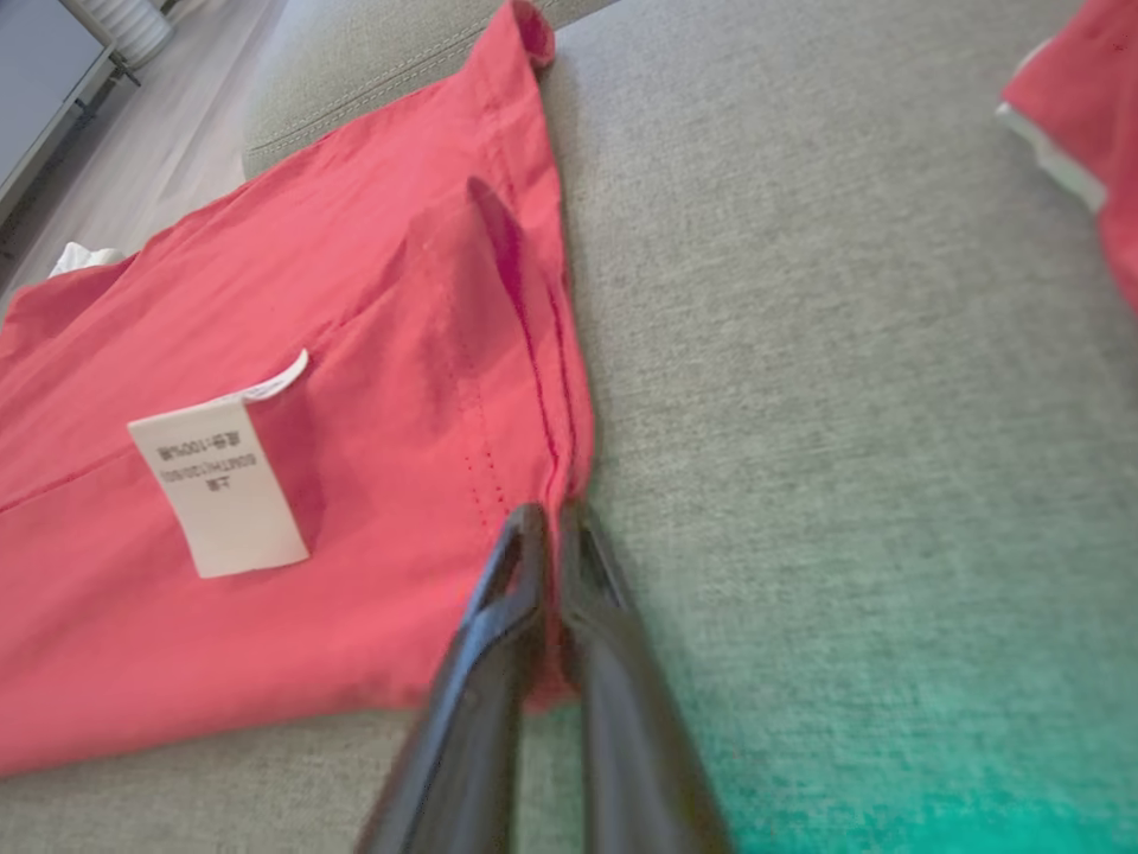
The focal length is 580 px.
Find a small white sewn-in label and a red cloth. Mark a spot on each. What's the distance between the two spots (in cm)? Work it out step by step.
Small white sewn-in label: pixel (197, 443), depth: about 10.9 cm
Red cloth: pixel (34, 648), depth: about 14.1 cm
Gap across the image: about 7.9 cm
Depth gap = 14.1 - 10.9 = 3.2 cm
Straight-line distance = sqrt(gap across the image^2 + depth gap^2) = sqrt(7.9^2 + 3.2^2) = 8.5 cm
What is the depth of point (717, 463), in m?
0.094
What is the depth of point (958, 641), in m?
0.072
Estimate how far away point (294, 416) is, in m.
0.133
